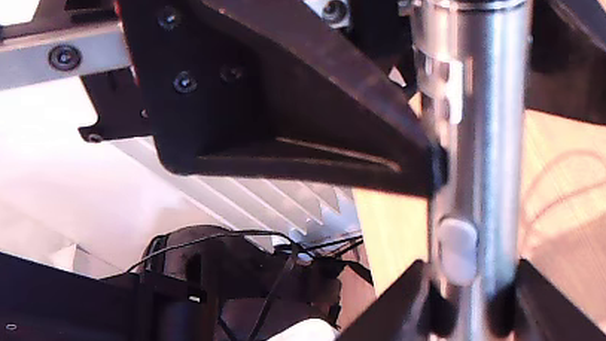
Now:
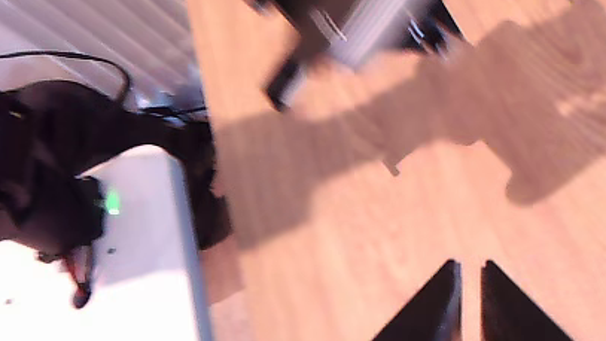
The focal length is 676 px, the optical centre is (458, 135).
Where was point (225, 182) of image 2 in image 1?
out of view
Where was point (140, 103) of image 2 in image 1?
[273, 242]
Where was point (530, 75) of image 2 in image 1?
out of view
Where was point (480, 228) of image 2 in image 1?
out of view
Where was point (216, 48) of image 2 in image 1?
[378, 216]
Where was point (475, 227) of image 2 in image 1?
out of view
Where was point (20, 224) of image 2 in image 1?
out of view
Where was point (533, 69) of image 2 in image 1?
out of view
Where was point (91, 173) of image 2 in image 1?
out of view
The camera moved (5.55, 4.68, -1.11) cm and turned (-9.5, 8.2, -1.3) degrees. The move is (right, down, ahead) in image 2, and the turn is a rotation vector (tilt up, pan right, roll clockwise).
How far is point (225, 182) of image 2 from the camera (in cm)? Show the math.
Match in image 1: out of view, so can't triangulate
Depth by eye ≈ 51.7 cm
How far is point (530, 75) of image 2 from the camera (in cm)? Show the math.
Match in image 1: out of view, so can't triangulate
Depth by eye ≈ 48.1 cm
